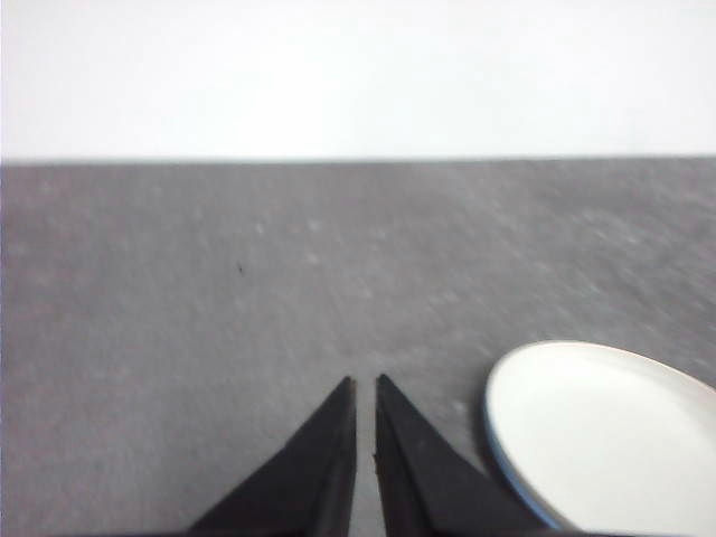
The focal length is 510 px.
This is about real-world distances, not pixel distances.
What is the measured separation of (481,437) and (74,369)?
0.31 m

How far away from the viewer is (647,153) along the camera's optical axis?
975mm

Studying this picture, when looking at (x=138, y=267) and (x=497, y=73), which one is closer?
(x=138, y=267)

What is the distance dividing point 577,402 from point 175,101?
595mm

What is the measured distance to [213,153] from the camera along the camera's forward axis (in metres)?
0.73

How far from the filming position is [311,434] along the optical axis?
0.304 feet

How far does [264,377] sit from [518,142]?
0.66 metres

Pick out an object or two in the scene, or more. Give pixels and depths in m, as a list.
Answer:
- white plate (603,441): 0.378 m

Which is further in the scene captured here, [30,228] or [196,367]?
[30,228]

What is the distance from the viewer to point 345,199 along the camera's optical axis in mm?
677

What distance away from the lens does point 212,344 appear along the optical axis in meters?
0.42

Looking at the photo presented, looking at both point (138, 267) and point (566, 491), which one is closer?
point (566, 491)

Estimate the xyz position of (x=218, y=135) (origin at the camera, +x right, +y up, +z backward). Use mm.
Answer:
(-207, 187, -714)

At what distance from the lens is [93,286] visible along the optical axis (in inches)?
18.41

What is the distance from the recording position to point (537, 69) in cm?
80.8

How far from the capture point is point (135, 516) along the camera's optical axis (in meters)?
0.29

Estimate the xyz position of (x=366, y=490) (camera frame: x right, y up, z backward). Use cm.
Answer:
(0.0, -14.1, -32.5)

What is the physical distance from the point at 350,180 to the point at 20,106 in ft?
1.38
